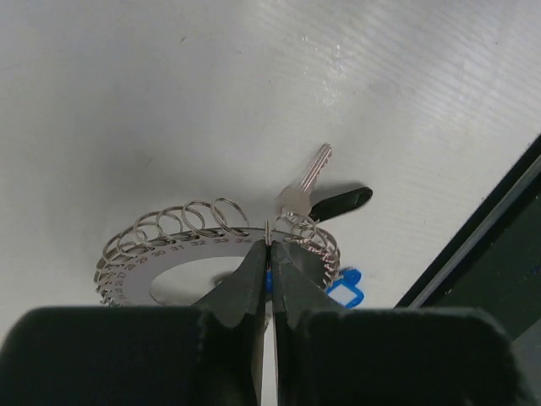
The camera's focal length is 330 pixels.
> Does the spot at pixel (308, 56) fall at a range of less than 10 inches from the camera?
Yes.
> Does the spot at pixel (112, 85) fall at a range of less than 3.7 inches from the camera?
No.
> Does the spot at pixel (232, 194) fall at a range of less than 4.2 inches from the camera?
No.
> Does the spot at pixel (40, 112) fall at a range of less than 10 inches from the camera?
Yes.
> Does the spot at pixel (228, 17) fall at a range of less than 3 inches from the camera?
No.
